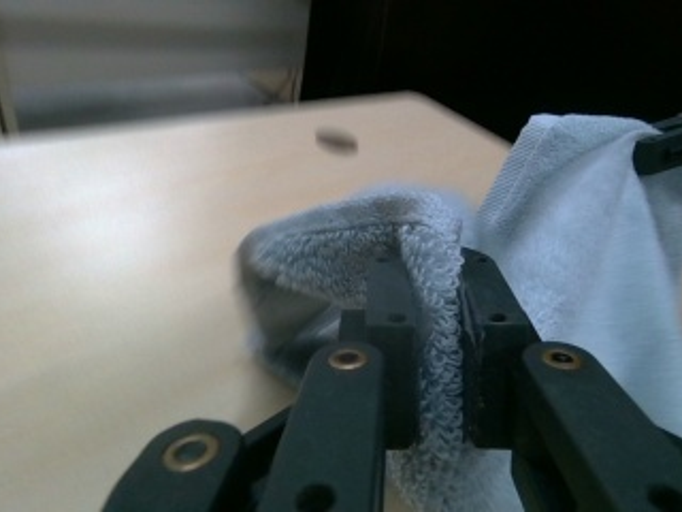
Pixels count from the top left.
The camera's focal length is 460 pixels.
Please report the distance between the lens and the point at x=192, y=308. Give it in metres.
About 0.288 meters
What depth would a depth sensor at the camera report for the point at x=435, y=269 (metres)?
About 0.097 meters
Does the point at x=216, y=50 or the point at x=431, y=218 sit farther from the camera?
The point at x=216, y=50
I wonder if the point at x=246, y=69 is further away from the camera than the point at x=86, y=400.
Yes
